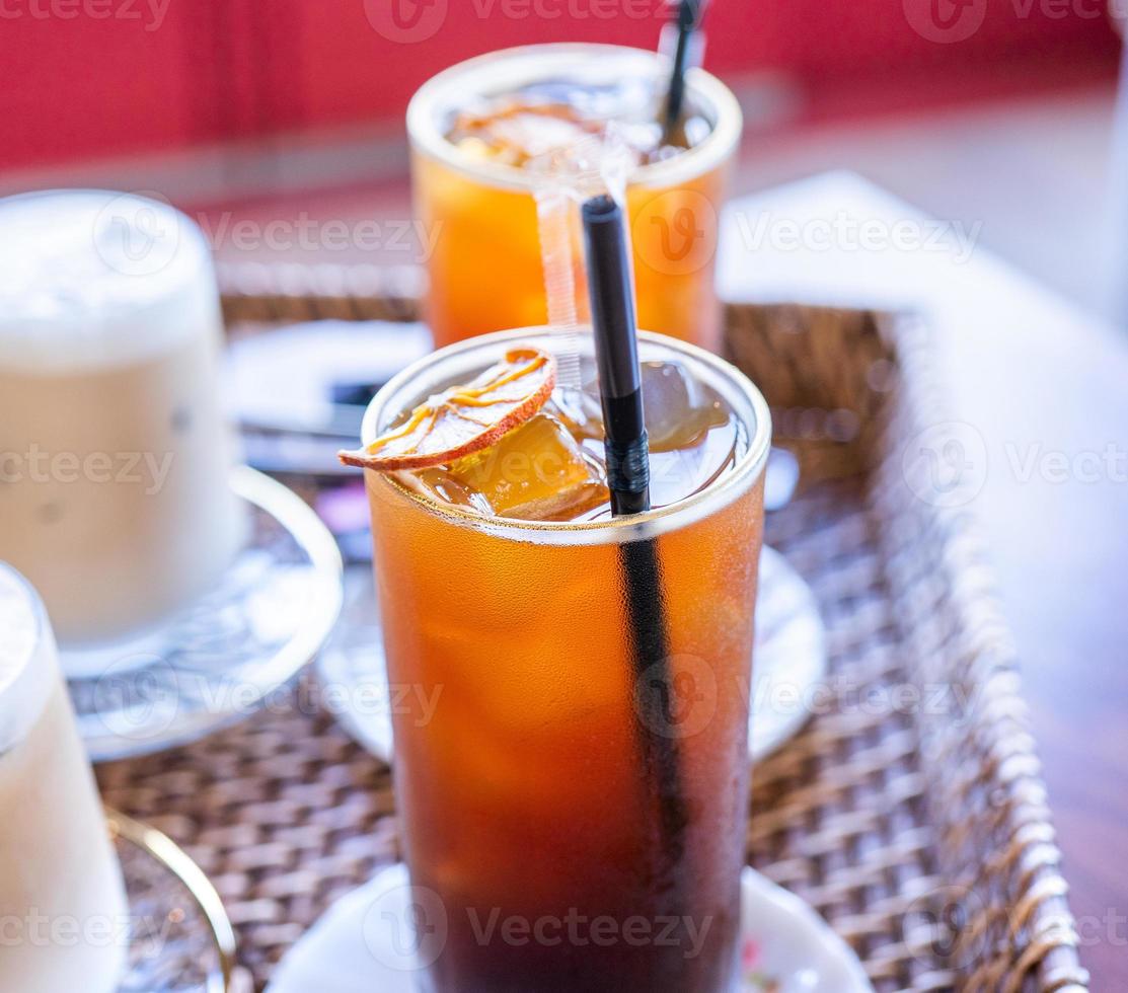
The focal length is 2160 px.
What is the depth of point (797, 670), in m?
0.551
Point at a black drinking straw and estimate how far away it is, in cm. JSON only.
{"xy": [631, 503], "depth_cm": 38.4}
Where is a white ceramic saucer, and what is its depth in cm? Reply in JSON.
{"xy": [771, 665], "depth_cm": 55.5}
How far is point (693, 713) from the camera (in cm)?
40.4
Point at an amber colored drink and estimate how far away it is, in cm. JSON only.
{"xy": [577, 691], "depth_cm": 39.7}
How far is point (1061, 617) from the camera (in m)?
0.566
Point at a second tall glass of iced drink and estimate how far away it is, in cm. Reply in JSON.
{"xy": [502, 183], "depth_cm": 53.6}
